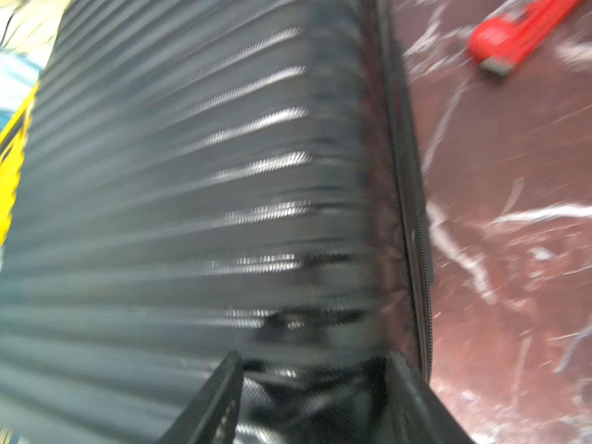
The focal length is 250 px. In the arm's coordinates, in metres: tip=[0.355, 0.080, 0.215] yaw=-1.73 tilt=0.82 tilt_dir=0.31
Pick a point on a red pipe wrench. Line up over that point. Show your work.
Red pipe wrench: at (504, 41)
Spot straight below the gripper: (397, 316)
Offset right in the image: about 0.129 m
Offset up in the image: about 0.259 m
Image right, in the arm's axes = (cos(yaw), sin(yaw)) = (cos(-1.73), sin(-1.73)) = (-0.159, -0.987)
Image up, in the arm's axes = (-sin(yaw), cos(yaw)) = (0.987, -0.159)
Move = offset right * image right + offset up * image up = 0.129 * (-0.159, -0.987) + 0.259 * (0.987, -0.159) = (0.235, -0.169) m
Goal = tip + move = (0.355, 0.080) + (0.235, -0.169) = (0.590, -0.089) m
Distance to move = sqrt(0.235^2 + (-0.169)^2) = 0.289 m
Lined up before the move (within 0.02 m)? 0.289 >= 0.02, so no
